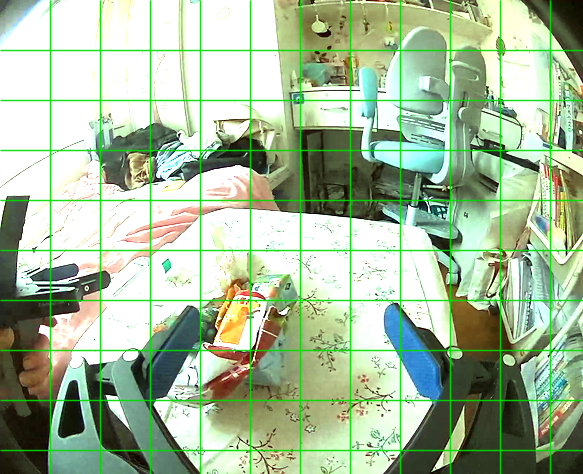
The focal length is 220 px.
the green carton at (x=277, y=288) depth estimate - 23.7 cm.
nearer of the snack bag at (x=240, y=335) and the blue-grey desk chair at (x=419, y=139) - The snack bag.
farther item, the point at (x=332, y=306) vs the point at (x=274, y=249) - The point at (x=274, y=249).
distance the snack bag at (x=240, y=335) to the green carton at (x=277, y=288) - 7.3 cm.
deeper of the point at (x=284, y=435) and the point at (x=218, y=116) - The point at (x=218, y=116).
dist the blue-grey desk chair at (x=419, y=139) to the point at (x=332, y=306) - 62.3 cm.
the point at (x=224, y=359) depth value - 14.9 cm.
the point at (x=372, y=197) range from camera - 126.8 cm.
